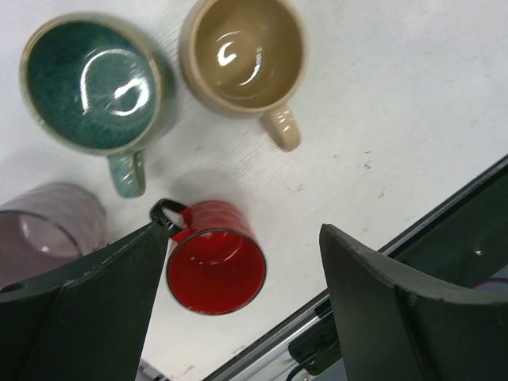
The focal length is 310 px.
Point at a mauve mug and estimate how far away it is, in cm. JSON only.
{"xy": [53, 224], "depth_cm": 23.6}
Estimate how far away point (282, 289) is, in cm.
39.4
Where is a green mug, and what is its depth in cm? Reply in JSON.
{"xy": [99, 85], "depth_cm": 27.8}
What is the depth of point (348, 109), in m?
0.34
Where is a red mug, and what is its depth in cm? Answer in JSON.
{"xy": [216, 271], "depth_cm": 34.4}
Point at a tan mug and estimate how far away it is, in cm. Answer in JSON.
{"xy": [244, 47], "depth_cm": 28.9}
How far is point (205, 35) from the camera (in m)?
0.26
